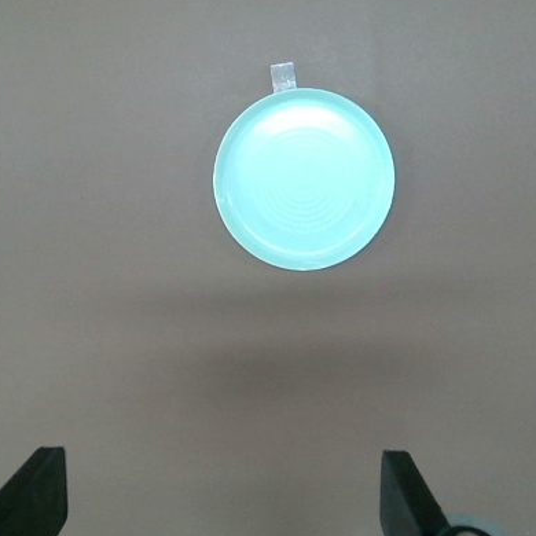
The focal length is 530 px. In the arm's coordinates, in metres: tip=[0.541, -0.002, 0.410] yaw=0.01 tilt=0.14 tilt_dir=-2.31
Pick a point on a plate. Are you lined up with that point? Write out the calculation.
Plate: at (304, 165)
Going straight down, the gripper lands at: (286, 244)
Gap right in the image ≈ 0.020 m
Gap up in the image ≈ 0.083 m
Image right, in the arm's axes = (cos(yaw), sin(yaw)) = (cos(0.01), sin(0.01)) = (1.000, 0.010)
Image up, in the arm's axes = (-sin(yaw), cos(yaw)) = (-0.010, 1.000)
Move = gap right * image right + gap up * image up = 0.020 * (1.000, 0.010) + 0.083 * (-0.010, 1.000) = (0.019, 0.083) m
New position = tip + move = (0.541, -0.002) + (0.019, 0.083) = (0.560, 0.081) m
Distance to move = sqrt(0.019^2 + 0.083^2) = 0.085 m
Lined up (within 0.02 m)? 0.085 >= 0.02, so no
